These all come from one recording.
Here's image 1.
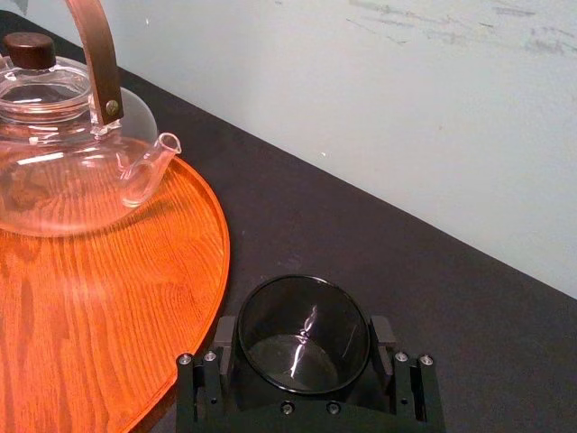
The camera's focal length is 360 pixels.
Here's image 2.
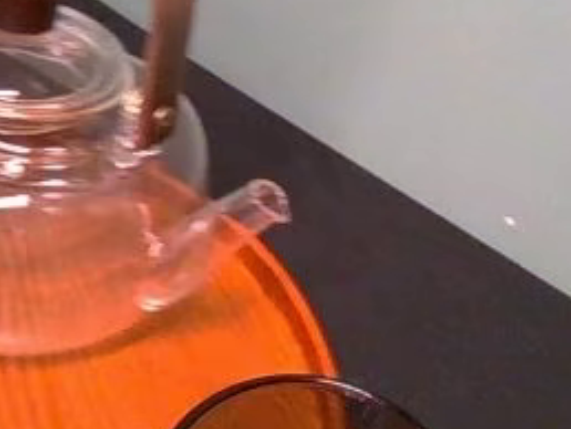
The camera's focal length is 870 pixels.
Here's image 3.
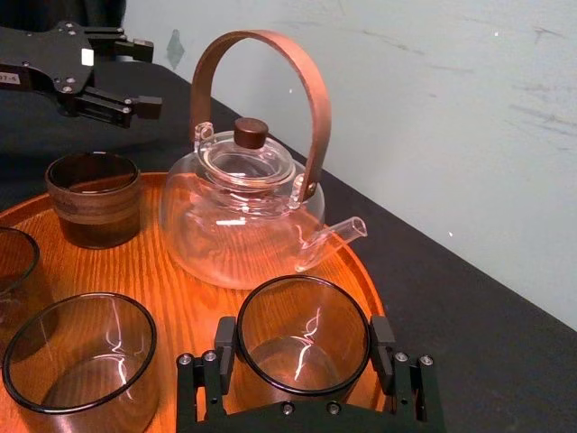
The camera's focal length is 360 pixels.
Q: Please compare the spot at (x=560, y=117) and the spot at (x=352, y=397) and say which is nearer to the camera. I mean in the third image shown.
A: the spot at (x=352, y=397)
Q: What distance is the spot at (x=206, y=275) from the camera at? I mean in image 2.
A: 31.1 cm
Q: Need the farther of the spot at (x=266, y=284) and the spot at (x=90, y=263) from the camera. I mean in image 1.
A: the spot at (x=90, y=263)
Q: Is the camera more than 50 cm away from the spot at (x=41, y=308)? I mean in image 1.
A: no
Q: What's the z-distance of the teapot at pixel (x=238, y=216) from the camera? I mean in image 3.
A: 26.3 cm
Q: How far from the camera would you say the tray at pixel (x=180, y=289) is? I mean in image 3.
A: 28.5 cm
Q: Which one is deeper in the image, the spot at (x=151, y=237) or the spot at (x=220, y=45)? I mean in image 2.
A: the spot at (x=220, y=45)
